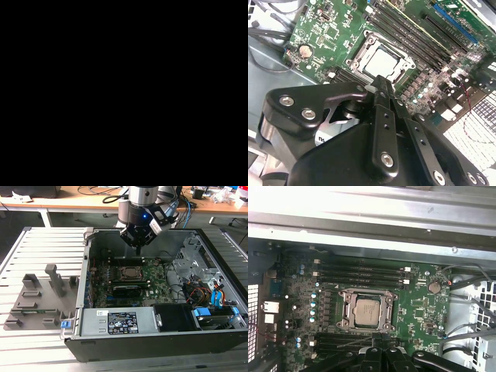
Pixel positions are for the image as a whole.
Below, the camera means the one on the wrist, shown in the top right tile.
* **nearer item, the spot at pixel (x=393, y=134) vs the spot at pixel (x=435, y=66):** the spot at pixel (x=393, y=134)
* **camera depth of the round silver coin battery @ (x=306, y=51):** 10 inches
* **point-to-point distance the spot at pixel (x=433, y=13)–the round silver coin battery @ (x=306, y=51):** 8 inches
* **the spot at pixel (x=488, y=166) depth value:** 8 inches
